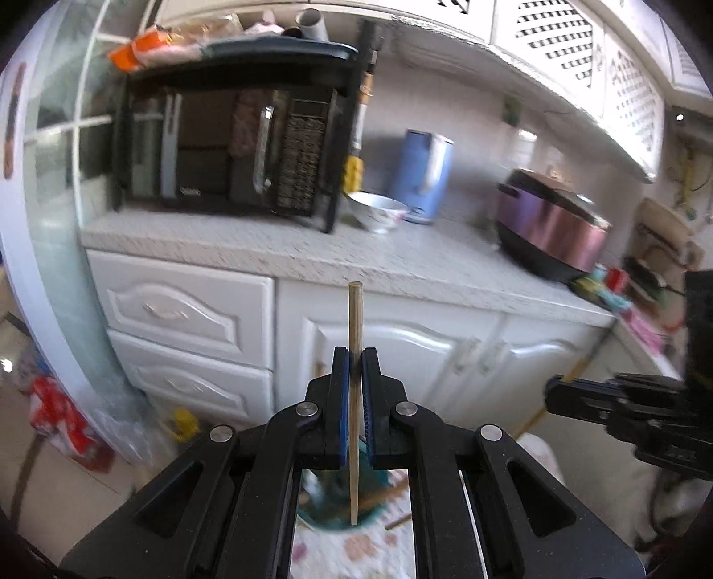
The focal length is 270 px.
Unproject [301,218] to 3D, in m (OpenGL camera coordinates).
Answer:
(-0.106, 0.151, -0.553)

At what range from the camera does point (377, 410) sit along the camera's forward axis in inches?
3.12

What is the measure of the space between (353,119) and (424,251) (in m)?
0.28

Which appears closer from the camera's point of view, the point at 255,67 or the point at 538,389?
the point at 255,67

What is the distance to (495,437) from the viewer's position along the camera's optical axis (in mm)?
62

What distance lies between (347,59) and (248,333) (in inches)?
20.42

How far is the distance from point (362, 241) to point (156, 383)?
25.10 inches

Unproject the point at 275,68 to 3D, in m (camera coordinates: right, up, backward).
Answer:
(-0.131, 0.377, -0.338)

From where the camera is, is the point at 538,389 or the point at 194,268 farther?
the point at 538,389

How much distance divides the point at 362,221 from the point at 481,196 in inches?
20.56

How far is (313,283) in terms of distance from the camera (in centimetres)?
44.8

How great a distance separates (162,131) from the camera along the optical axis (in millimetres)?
381

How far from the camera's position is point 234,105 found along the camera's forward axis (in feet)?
1.20

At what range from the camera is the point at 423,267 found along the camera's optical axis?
458 mm

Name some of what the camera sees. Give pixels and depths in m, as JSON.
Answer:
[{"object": "bowl", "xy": [377, 216], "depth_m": 0.515}, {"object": "teal utensil cup", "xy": [330, 512], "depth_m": 0.256}, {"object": "purple cooker", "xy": [548, 227], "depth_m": 0.511}, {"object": "speckled counter", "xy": [312, 254], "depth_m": 0.418}, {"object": "microwave", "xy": [232, 152], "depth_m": 0.411}, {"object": "blue kettle", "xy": [426, 176], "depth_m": 0.587}]

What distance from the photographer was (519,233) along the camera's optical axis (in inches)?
23.03

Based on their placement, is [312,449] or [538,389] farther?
[538,389]

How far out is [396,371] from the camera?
0.57m
